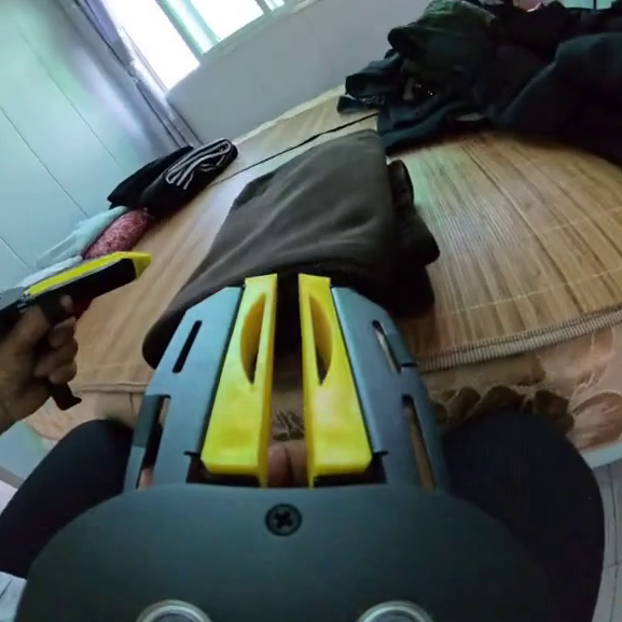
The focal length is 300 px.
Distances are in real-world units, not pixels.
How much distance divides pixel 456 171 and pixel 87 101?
2.950m

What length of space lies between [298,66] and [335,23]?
0.463 m

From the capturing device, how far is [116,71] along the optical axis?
1857 millimetres

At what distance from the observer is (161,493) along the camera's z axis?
1.90 inches

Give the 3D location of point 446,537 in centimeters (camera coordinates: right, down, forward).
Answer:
(2.6, 4.2, 4.4)

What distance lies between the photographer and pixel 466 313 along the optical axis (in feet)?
0.800

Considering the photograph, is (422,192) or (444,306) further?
(422,192)

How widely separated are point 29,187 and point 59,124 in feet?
2.097

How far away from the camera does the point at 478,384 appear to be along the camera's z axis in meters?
0.221

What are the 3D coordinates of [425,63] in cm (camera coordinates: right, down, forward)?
(25.3, -51.7, 48.0)

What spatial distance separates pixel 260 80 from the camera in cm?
200.9

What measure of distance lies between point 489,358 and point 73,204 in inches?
98.37

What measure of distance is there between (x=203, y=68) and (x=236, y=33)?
42.7 centimetres

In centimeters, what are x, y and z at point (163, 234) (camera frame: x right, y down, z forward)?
(-50.9, -26.1, 93.7)

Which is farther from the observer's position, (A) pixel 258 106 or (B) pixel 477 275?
(A) pixel 258 106

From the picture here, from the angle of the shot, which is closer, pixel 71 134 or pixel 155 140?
pixel 71 134

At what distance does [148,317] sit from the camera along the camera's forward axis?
0.545m

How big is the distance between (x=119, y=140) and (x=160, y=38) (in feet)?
3.581

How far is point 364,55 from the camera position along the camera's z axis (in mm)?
1754

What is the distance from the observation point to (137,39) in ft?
5.978

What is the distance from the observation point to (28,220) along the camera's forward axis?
4.465ft

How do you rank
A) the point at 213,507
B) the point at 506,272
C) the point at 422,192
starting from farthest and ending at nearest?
the point at 422,192, the point at 506,272, the point at 213,507

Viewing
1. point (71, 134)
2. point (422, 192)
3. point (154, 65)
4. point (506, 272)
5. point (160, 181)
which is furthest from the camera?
point (154, 65)
